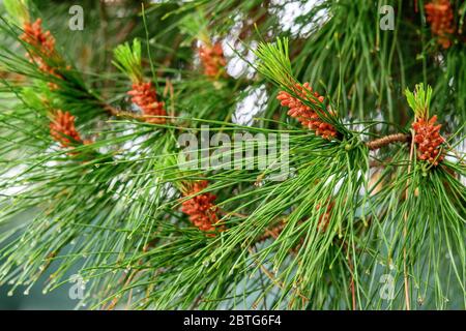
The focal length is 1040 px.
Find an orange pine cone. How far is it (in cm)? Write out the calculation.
Pixel: (39, 47)
Edges: (28, 22), (55, 88)
Apparent size = sqrt((55 - 28)**2 + (88 - 22)**2) = 71 px
Physical size ~ 5.5 cm
Depth = focal length * physical size / apparent size = 1040 * 5.5 / 71 = 80.6 cm
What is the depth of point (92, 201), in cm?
77.2
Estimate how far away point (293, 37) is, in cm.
89.6
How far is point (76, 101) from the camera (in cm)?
81.5
